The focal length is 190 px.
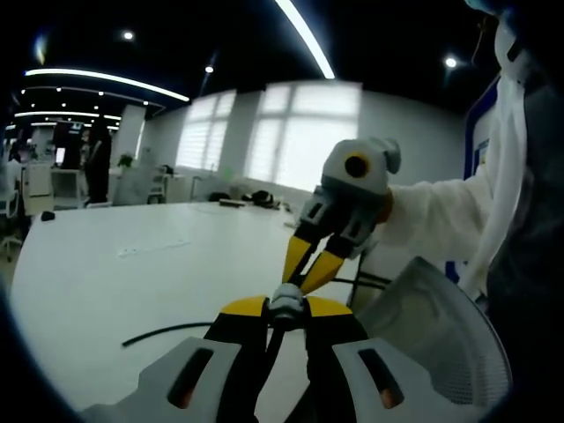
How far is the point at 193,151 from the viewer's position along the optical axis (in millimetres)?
3497

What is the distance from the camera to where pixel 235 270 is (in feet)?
1.737

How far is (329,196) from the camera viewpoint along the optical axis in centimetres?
20.7

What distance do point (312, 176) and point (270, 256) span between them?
2.002 meters

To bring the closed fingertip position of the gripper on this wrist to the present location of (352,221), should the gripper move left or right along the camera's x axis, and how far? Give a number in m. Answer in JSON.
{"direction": "right", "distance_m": 0.066}

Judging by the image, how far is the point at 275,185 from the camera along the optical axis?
9.090 feet

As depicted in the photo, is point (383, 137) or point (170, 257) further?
point (383, 137)

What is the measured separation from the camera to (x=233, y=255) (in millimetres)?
630

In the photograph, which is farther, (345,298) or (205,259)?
(205,259)

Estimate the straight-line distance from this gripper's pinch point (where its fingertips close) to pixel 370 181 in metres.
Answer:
0.139

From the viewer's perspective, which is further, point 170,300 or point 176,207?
point 176,207

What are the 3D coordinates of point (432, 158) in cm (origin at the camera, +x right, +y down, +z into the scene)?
(188.2, -70.0, 175.6)

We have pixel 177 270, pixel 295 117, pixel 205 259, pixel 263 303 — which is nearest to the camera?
pixel 263 303

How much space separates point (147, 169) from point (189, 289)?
4.358 ft

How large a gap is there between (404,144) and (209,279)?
8.261 feet

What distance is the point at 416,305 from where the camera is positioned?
203mm

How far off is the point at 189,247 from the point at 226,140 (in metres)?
2.989

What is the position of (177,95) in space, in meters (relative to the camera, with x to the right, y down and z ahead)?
(-2.374, -2.596, 3.012)

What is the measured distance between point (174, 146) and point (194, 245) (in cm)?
435.4

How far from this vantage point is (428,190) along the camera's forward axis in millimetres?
236

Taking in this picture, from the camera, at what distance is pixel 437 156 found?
171.2 cm

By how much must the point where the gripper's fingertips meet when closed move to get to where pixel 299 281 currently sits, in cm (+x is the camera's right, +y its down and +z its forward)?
(0.8, -0.1, 3.3)

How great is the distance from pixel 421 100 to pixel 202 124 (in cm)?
401.2

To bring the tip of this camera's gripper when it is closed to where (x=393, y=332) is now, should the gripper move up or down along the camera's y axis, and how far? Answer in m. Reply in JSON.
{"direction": "down", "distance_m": 0.125}

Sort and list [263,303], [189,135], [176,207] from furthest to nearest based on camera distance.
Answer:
[189,135]
[176,207]
[263,303]

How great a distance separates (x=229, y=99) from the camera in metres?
3.033

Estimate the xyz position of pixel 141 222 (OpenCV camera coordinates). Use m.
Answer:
(-0.656, 0.044, 0.668)
